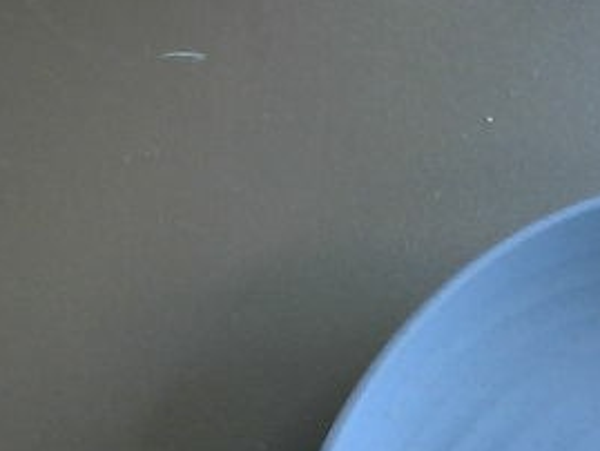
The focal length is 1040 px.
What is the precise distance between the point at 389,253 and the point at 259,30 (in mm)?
61

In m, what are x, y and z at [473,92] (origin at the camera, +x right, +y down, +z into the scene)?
(0.043, -0.033, 0.258)

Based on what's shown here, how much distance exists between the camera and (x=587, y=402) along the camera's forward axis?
241mm

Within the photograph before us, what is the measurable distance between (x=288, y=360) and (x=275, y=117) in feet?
0.18

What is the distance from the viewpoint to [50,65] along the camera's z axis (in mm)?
227

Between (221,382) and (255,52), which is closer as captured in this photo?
(221,382)

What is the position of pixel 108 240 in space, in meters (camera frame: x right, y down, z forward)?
(-0.041, 0.003, 0.220)

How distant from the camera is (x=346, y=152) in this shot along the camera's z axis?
243 millimetres

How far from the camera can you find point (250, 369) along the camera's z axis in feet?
0.73

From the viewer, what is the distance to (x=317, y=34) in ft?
0.82

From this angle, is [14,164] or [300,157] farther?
[300,157]

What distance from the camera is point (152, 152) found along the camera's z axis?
228 millimetres

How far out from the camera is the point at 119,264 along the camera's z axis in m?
0.22

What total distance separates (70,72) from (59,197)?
0.03 metres

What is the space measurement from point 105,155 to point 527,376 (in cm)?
10.6

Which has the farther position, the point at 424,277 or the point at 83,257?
the point at 424,277

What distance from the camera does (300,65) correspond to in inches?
9.67

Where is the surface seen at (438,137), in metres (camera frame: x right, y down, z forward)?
(0.033, -0.021, 0.251)

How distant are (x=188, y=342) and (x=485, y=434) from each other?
2.69 inches

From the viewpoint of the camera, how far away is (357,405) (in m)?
0.19

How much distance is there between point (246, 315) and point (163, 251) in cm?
2.3
